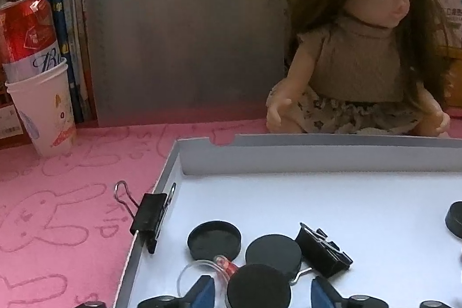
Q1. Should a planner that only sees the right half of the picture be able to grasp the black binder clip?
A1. yes

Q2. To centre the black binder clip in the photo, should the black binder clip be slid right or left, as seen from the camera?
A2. left

